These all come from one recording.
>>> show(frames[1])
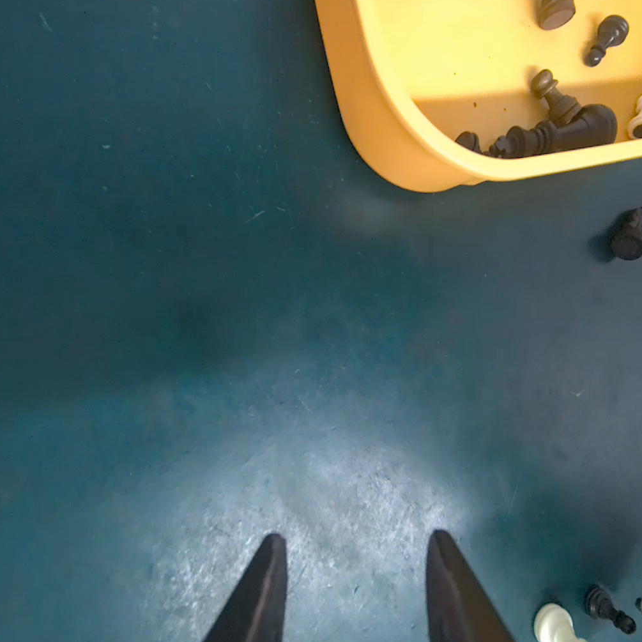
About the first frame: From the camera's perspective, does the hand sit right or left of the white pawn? left
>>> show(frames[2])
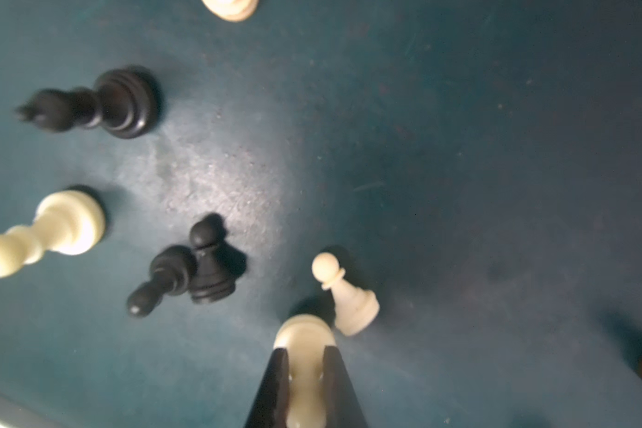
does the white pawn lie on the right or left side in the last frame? left
